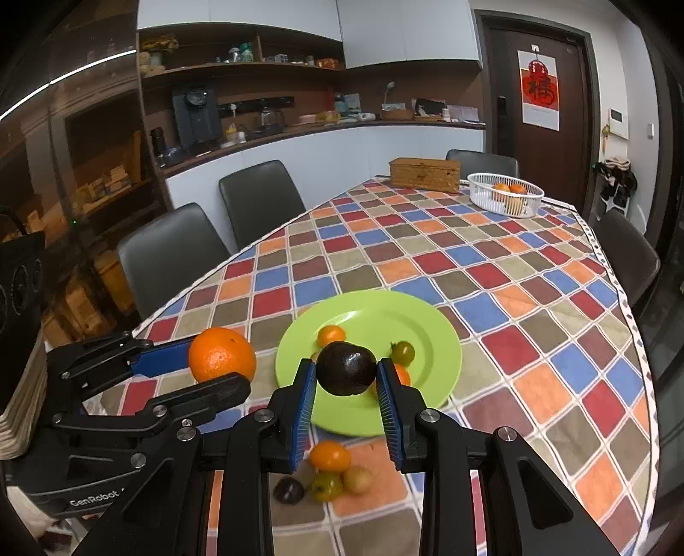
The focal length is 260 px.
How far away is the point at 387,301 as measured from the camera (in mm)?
375

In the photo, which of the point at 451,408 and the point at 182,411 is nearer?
the point at 182,411

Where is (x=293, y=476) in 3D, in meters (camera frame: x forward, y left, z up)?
(0.206, 0.050, -0.174)

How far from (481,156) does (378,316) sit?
110.0 cm

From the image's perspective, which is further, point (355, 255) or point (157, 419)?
point (355, 255)

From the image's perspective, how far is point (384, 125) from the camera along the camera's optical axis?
169.4cm

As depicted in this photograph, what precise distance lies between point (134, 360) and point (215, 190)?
1.070 metres

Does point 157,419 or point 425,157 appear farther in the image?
point 425,157

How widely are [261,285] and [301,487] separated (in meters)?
0.368

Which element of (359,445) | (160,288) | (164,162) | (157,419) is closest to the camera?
(157,419)

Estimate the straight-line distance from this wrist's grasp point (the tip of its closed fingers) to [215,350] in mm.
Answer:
70

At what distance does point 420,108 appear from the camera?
1.611 metres

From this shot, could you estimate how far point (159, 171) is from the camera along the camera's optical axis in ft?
2.529

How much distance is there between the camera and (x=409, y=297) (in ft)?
1.213

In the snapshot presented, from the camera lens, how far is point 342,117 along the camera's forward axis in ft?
6.293

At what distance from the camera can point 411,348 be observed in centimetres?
28.8

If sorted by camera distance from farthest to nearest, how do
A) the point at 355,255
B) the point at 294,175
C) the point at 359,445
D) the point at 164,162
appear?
1. the point at 294,175
2. the point at 164,162
3. the point at 355,255
4. the point at 359,445

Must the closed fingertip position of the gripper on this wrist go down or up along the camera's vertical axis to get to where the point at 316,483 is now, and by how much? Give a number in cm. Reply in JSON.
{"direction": "down", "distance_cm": 12.4}

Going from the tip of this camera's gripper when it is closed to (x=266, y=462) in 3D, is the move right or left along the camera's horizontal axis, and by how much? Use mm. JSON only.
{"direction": "left", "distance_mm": 25}

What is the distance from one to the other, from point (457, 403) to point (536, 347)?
0.149 m

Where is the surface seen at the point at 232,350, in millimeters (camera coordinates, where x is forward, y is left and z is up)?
(127, 59, -29)

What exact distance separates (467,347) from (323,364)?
252 mm

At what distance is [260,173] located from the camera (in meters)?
1.070

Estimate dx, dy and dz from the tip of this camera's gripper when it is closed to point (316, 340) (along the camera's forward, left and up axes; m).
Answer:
(0.210, 0.039, -0.023)

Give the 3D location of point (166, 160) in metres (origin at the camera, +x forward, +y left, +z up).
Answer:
(0.789, 0.731, 0.547)

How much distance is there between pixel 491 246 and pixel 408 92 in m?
1.919

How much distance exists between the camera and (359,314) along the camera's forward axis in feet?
1.216
